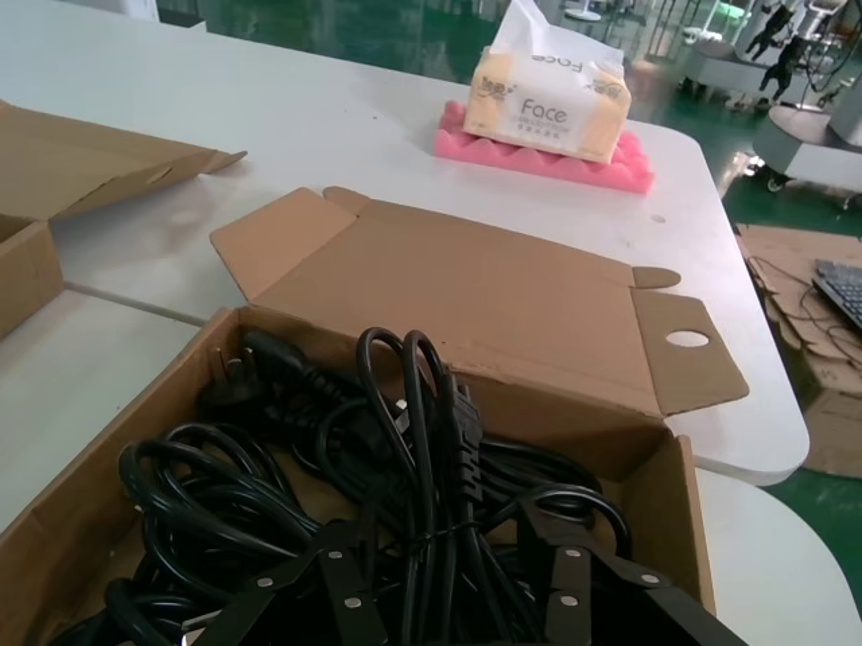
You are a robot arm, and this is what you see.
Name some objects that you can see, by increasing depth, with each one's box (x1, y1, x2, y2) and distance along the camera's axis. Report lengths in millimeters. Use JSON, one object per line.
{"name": "brown cardboard box", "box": [0, 188, 748, 645], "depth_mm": 303}
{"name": "brown cardboard box", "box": [0, 101, 245, 339], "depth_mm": 445}
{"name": "tissue pack", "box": [463, 0, 630, 163], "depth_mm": 503}
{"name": "pink foam pad", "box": [435, 101, 655, 194], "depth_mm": 543}
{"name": "brown cardboard box", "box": [739, 226, 862, 476], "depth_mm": 1014}

